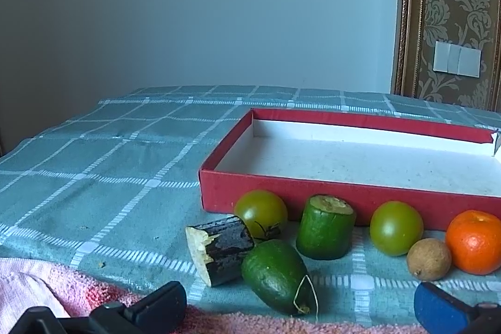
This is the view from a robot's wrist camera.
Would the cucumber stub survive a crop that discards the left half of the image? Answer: yes
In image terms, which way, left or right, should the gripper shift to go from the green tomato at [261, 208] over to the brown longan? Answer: right
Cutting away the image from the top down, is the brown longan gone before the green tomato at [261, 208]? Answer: no
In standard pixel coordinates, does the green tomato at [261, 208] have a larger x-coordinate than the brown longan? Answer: no
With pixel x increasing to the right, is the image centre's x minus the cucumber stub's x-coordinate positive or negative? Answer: negative
